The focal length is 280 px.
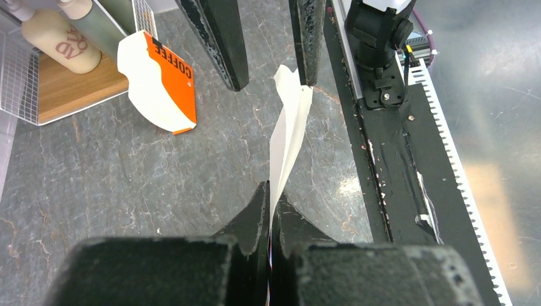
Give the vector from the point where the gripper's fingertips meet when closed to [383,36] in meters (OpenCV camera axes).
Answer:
(0.153, -0.182, 0.233)

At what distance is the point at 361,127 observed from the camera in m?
0.482

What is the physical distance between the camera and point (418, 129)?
0.449m

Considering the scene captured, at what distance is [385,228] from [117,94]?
591 millimetres

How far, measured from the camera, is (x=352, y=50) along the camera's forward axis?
508 millimetres

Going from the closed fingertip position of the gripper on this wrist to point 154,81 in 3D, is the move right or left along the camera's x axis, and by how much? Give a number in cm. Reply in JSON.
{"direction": "left", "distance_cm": 19.9}

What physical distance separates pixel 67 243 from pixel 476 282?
67.0 cm

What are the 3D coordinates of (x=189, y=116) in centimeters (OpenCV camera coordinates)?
(-15.8, -6.9, 50.7)

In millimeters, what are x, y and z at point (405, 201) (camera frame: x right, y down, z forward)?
(200, 74, 421)

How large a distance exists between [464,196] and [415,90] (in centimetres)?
18.8

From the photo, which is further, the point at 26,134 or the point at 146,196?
the point at 26,134

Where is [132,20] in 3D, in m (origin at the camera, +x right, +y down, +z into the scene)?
(-0.281, -0.264, 0.539)

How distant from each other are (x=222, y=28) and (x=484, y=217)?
469 millimetres

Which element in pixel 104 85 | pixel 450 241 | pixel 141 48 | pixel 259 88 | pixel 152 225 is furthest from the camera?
pixel 104 85

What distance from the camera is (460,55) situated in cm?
48.0

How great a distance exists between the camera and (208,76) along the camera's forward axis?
56.2 cm

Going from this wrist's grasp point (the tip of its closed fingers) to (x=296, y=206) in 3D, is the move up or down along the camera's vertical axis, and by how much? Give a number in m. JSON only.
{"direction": "down", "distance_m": 0.067}

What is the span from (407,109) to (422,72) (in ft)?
0.259

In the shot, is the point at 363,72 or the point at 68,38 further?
the point at 68,38

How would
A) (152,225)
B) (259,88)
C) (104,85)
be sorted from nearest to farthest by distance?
1. (152,225)
2. (259,88)
3. (104,85)

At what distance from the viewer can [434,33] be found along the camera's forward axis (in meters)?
0.501

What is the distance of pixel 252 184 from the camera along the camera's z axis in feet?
1.556

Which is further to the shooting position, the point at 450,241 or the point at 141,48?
the point at 141,48

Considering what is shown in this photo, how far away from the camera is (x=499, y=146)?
0.422 metres

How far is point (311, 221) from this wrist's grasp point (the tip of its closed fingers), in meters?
0.309

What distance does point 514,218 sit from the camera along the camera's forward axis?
1.276 feet
